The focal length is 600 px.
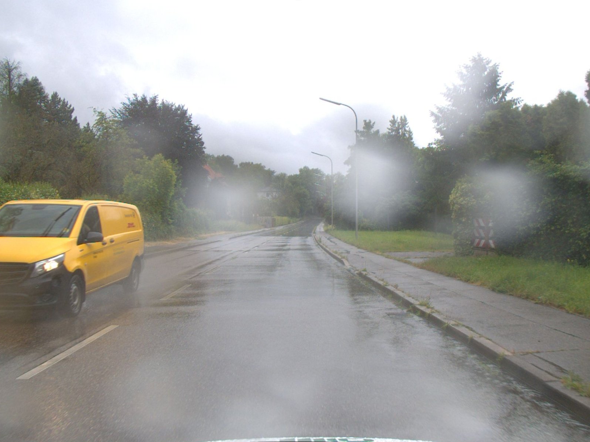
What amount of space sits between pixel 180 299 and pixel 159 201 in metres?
29.9

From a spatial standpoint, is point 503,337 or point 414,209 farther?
point 414,209

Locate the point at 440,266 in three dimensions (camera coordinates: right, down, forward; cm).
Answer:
(399, 120, 1630)

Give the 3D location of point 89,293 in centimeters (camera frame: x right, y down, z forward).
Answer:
(-352, 118, 1020)

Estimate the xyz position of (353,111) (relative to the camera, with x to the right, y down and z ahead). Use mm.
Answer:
(3758, -6683, 38073)

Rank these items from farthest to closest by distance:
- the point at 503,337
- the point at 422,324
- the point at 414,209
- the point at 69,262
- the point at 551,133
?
1. the point at 414,209
2. the point at 551,133
3. the point at 69,262
4. the point at 422,324
5. the point at 503,337

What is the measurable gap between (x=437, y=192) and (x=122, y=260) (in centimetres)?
5138

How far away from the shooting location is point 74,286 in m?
9.78

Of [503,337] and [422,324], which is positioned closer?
[503,337]

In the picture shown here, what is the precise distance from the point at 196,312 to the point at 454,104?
174ft

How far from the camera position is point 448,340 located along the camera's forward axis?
7952mm

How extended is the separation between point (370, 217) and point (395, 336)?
64002 mm

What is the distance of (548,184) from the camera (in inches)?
631

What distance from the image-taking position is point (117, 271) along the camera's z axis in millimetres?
11635

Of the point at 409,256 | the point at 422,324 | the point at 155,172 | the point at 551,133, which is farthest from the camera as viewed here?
the point at 155,172

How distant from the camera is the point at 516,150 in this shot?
18.0m

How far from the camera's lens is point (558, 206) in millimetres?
15680

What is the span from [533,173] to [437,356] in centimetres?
1112

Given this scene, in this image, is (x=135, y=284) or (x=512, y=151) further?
(x=512, y=151)

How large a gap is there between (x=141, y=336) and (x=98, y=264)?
301 cm

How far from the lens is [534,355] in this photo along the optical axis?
626 cm

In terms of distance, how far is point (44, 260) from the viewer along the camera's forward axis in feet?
31.4

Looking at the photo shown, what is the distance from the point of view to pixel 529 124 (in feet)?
60.0
